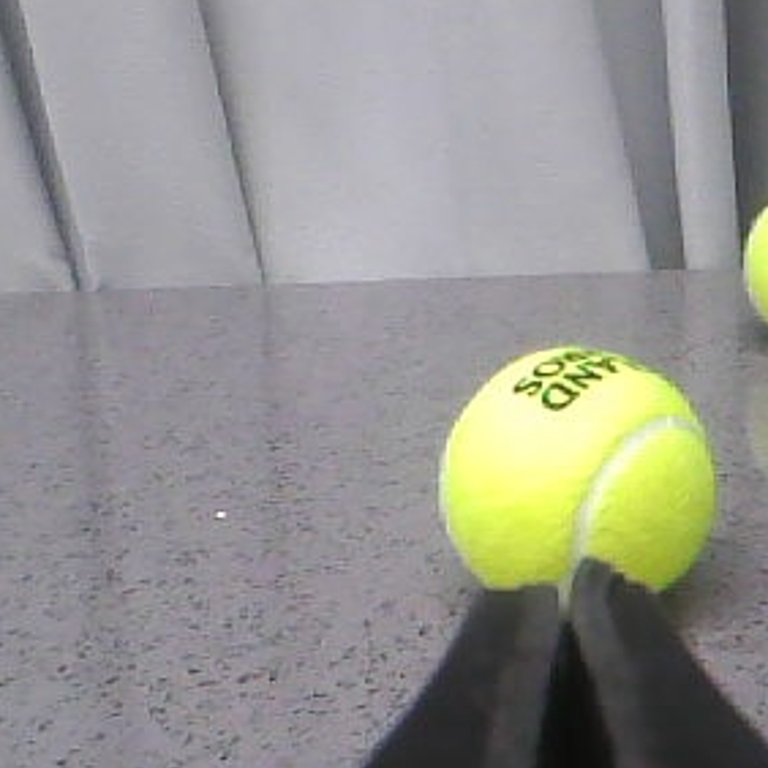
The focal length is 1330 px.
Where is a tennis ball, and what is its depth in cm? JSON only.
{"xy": [578, 450], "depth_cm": 30.6}
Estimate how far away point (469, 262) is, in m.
0.670
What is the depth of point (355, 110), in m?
0.650
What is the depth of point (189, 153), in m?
0.663
